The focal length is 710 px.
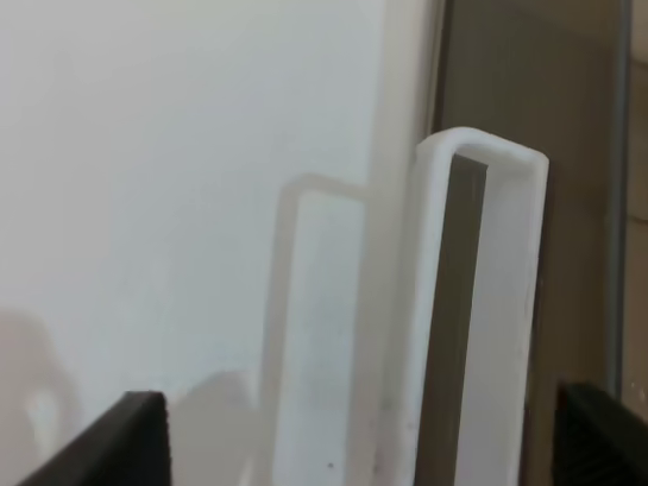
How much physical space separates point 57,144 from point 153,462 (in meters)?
0.100

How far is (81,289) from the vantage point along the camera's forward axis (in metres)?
0.180

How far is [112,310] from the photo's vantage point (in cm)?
18.4

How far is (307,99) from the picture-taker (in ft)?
0.712

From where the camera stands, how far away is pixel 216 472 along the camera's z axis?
0.191 m

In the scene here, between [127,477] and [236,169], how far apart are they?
117 mm

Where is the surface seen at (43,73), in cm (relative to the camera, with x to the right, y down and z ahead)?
(-7.0, -4.2, 18.1)

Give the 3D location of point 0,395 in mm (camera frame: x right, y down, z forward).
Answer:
(-75, 35, 170)

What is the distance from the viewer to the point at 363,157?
22.5 centimetres

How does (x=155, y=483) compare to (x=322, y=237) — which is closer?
(x=155, y=483)

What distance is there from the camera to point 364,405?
0.216m

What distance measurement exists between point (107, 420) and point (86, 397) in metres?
0.079

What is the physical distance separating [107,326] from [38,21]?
0.256 feet

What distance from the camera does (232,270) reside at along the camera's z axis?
0.657ft

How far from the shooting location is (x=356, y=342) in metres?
0.217

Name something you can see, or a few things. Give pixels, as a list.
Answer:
- handle (483, 311)

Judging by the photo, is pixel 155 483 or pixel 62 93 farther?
pixel 62 93
